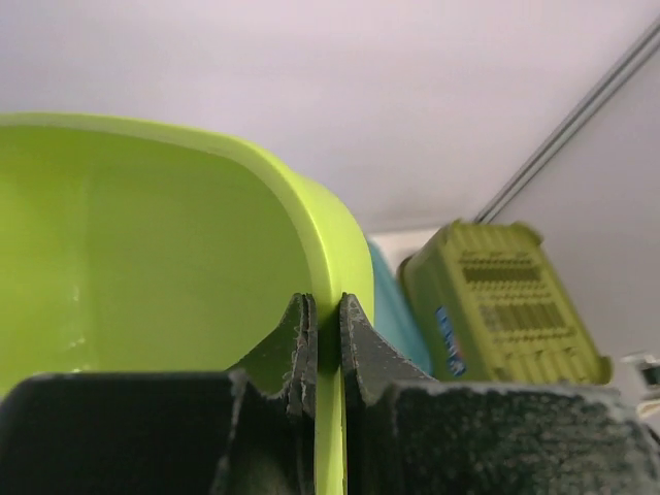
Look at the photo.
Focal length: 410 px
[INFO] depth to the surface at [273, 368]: 78 mm.
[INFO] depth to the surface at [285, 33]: 483 mm.
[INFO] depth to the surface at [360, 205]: 830 mm.
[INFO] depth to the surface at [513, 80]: 680 mm.
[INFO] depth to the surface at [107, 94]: 469 mm.
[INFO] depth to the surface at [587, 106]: 785 mm.
